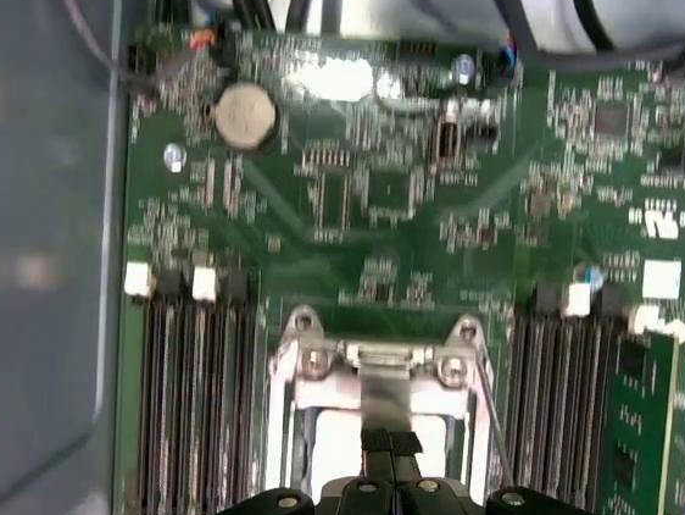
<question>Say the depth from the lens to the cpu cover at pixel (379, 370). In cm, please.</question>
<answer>It's roughly 15.8 cm from the lens.</answer>
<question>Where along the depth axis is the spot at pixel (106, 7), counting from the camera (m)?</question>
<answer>0.151 m, roughly.</answer>
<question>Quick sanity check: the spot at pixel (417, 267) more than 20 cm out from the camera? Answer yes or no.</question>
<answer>no</answer>
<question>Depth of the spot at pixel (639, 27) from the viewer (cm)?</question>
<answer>Its depth is about 17.1 cm.</answer>
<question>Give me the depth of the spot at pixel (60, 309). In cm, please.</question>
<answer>Maybe 13.8 cm.</answer>
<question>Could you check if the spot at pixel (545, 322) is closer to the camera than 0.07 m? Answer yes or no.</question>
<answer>no</answer>
